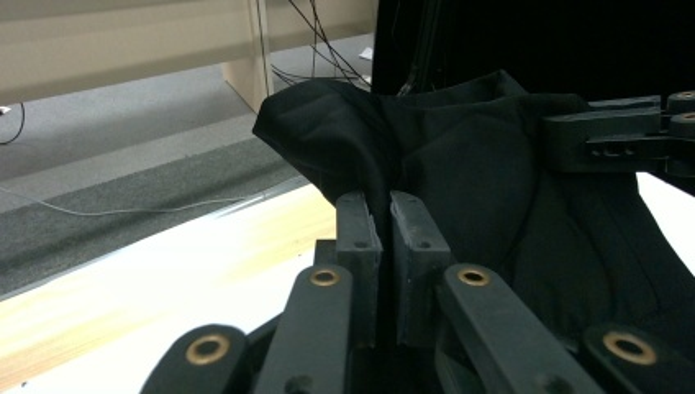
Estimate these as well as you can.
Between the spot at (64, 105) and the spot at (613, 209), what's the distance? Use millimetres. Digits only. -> 2204
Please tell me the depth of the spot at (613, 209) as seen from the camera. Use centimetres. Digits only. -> 14.5
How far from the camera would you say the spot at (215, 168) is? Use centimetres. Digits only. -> 142.3
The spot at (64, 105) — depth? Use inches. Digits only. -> 67.4
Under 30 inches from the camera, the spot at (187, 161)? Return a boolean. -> false
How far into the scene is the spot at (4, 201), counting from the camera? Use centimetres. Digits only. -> 123.8
